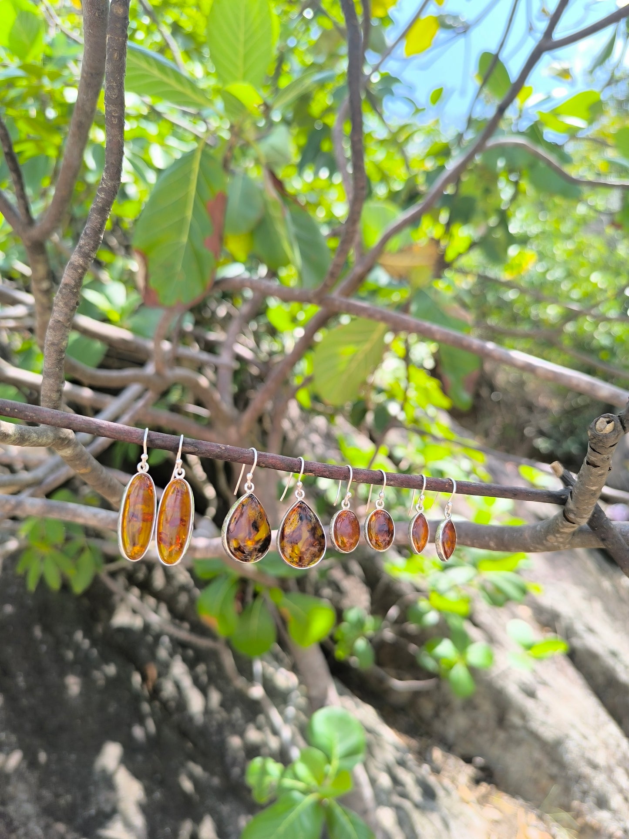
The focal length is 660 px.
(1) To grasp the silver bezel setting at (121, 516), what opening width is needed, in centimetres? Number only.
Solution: 1.4
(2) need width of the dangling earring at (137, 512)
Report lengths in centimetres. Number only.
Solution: 1.3
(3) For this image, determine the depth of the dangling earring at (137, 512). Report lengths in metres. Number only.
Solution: 0.245
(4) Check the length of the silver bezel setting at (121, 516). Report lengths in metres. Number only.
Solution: 0.034
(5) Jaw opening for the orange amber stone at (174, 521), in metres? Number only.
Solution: 0.013
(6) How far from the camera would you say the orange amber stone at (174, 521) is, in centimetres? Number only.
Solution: 24.9
